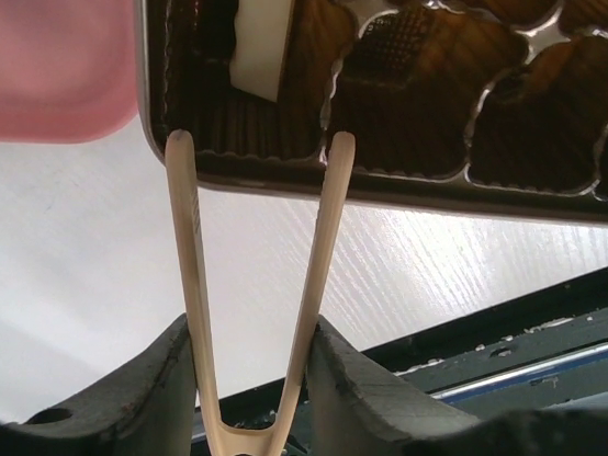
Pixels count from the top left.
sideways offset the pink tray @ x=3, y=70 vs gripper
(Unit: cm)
8.3 centimetres to the left
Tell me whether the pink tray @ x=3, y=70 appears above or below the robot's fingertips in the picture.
above
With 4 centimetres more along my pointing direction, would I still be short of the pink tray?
yes
